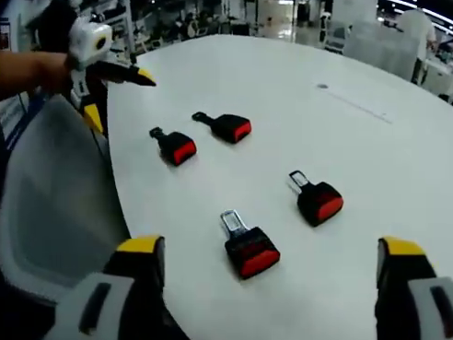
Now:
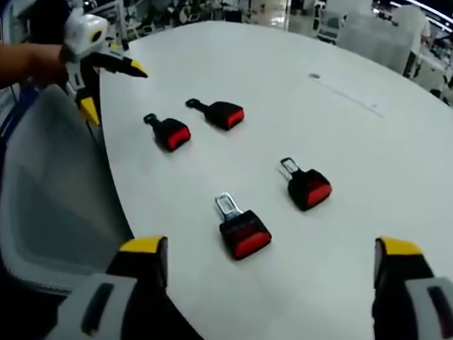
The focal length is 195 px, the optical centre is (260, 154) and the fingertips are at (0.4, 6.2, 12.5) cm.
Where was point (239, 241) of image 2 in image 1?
[246, 259]
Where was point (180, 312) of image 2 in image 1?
[183, 332]
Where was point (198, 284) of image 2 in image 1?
[203, 304]
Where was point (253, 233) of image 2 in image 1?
[261, 251]
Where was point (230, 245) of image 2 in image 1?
[236, 264]
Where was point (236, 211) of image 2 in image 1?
[242, 228]
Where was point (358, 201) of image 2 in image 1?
[370, 212]
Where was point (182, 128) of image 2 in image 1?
[188, 142]
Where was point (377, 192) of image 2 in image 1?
[389, 201]
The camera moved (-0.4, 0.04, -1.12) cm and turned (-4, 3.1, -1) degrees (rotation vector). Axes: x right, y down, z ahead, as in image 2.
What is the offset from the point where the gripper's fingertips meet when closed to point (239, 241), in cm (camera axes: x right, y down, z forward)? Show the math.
Match in image 1: (246, 259)
Lens distortion: too large to triangulate
Depth ≈ 20.0 cm
Right of the camera ≈ -2.4 cm
Down from the camera ≈ 9.6 cm
Offset = (right, down, depth) - fingertips = (-2.4, 9.6, 20.0) - (0.4, 6.2, 12.5) = (-2.8, 3.4, 7.5) cm
Would the fingertips close on that exact spot? no
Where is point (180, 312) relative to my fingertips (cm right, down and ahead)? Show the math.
Match in image 1: (183, 332)
Lens distortion: too large to triangulate
Depth ≈ 15.1 cm
Right of the camera ≈ -9.1 cm
Down from the camera ≈ 17.9 cm
Offset = (right, down, depth) - fingertips = (-9.1, 17.9, 15.1) - (0.4, 6.2, 12.5) = (-9.5, 11.7, 2.6) cm
Would the fingertips close on that exact spot? no
